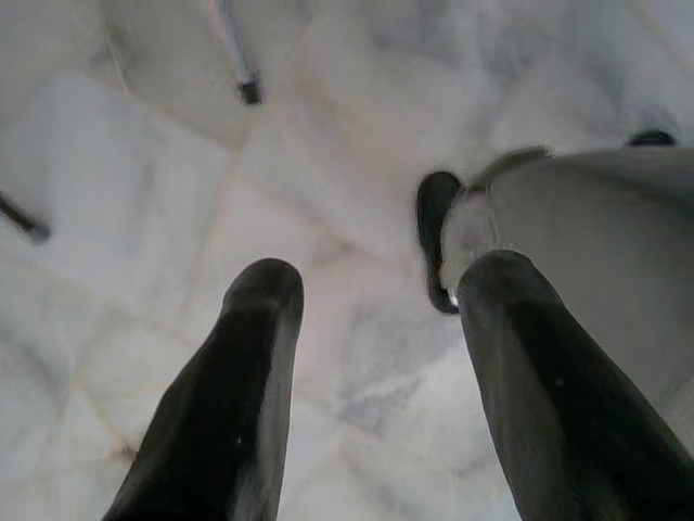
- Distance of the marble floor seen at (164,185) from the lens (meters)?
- About 0.586 m.
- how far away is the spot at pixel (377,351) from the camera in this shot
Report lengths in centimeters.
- About 61.8 cm.
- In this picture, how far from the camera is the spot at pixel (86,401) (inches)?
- About 25.6 in.
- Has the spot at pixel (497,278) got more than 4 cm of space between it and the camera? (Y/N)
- Y.
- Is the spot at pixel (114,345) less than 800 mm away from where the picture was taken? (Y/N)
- Y.
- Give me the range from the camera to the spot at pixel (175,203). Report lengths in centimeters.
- About 59.0 cm.
